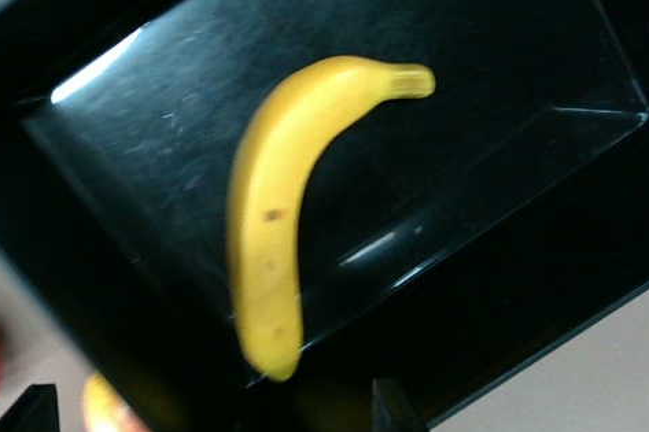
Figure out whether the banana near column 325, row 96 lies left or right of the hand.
right

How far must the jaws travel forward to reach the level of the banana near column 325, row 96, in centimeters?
11

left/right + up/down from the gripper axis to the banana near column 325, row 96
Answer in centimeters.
right 5, up 10

